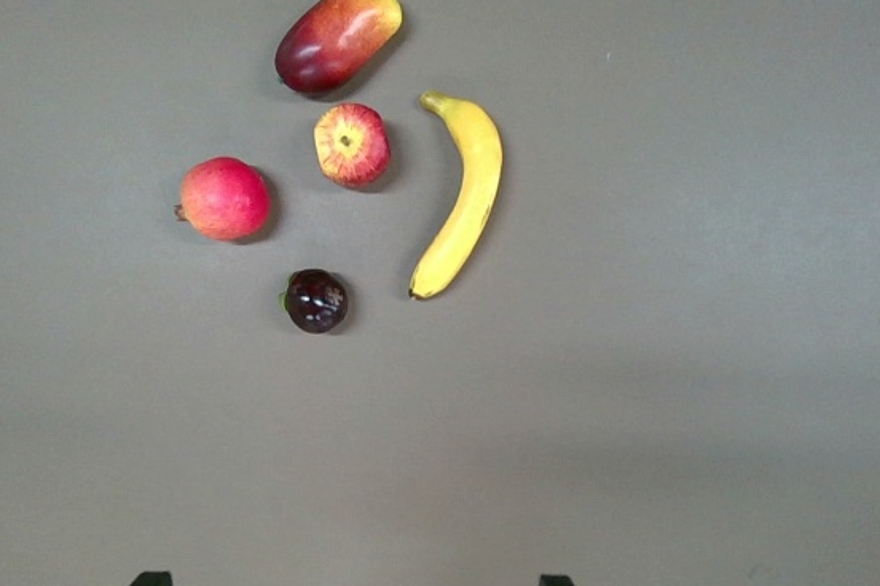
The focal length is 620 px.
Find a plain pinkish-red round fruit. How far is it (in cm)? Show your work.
Location: (223, 195)
Opposite edges: (181, 188), (269, 210)
Apparent size = sqrt((269 - 181)^2 + (210 - 188)^2) = 91 px
True size ≈ 8.0 cm
Depth = focal length * true size / apparent size = 620 * 8.0 / 91 = 54.5 cm
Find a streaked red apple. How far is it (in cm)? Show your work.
Location: (351, 142)
Opposite edges: (340, 104), (363, 183)
Apparent size = sqrt((363 - 340)^2 + (183 - 104)^2) = 82 px
True size ≈ 6.9 cm
Depth = focal length * true size / apparent size = 620 * 6.9 / 82 = 52.2 cm
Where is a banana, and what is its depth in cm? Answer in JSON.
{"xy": [472, 128], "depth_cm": 55.3}
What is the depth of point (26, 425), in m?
0.67
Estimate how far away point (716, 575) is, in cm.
63.3
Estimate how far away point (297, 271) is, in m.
0.59
